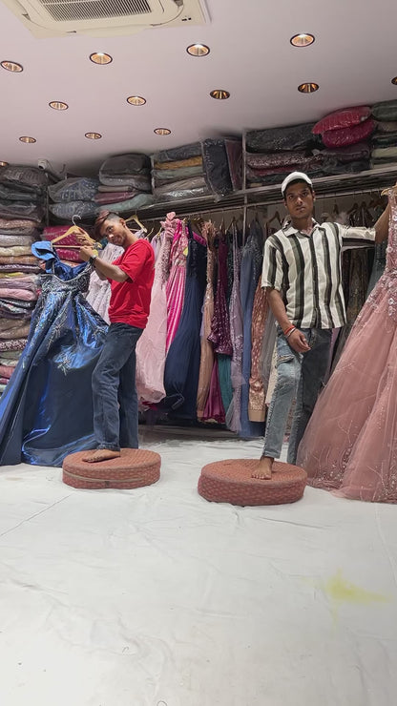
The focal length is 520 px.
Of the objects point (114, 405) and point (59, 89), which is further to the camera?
point (59, 89)

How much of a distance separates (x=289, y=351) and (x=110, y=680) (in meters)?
1.48

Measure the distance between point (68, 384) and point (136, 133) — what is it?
192cm

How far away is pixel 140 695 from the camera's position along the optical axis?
89cm

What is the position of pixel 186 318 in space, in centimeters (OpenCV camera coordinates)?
(-8, -23, 339)

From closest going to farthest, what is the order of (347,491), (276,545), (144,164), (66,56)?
(276,545) < (347,491) < (66,56) < (144,164)

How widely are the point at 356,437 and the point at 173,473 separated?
89cm

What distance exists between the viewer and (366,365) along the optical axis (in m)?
2.22

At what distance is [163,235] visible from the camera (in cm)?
351

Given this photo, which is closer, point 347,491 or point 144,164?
point 347,491

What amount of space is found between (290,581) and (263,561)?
137mm

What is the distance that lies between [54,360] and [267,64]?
76.3 inches

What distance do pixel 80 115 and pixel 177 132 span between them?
0.65m

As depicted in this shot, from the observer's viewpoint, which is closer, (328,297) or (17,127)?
(328,297)

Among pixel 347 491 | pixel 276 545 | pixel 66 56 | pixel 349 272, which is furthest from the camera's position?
pixel 349 272

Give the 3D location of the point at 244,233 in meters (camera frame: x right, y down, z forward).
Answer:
(0.32, -0.83, 3.56)

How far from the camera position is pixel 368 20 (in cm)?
235

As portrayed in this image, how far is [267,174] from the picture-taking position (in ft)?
11.2

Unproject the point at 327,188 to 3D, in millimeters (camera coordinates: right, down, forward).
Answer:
(854, -1087, 3404)

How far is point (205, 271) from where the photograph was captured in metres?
3.57

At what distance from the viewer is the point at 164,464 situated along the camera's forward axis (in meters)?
2.72

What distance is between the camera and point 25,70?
2.82m

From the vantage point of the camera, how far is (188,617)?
3.76 feet
